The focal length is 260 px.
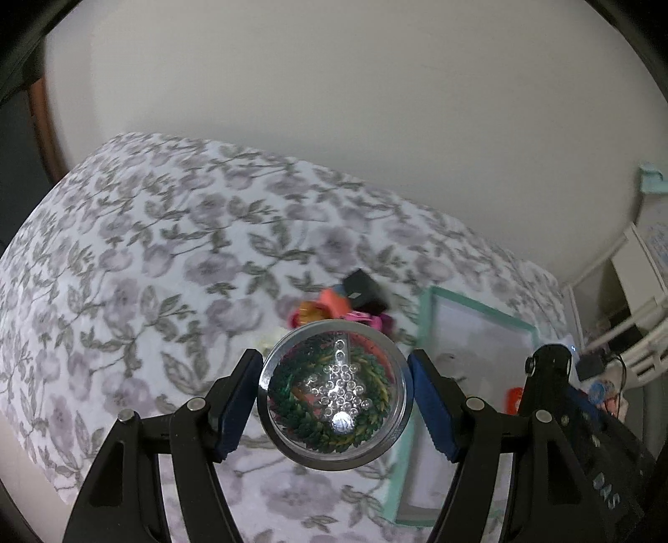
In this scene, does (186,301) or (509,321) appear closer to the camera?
(186,301)

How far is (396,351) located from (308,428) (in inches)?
2.02

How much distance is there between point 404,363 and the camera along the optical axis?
4.22 inches

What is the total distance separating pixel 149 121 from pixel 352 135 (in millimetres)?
550

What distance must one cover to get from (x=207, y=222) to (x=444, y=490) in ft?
1.574

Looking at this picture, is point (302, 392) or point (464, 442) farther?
point (302, 392)

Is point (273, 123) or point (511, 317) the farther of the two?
point (273, 123)

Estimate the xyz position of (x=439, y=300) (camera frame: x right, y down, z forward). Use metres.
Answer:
(0.150, 0.018, 0.339)

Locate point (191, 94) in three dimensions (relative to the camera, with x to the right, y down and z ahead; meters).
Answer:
(-0.320, -0.436, 0.389)

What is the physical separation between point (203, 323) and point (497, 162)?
1.782ft

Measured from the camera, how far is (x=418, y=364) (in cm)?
10.3

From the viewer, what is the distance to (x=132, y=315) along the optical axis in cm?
24.4

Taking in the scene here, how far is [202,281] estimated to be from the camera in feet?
0.953

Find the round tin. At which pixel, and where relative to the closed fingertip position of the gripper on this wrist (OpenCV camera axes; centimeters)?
(332,395), offset (0.0, 1.2, -2.6)

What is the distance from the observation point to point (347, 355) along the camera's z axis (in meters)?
0.109

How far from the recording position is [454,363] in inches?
11.86

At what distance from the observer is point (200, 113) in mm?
425

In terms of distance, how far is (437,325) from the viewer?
1.070 feet
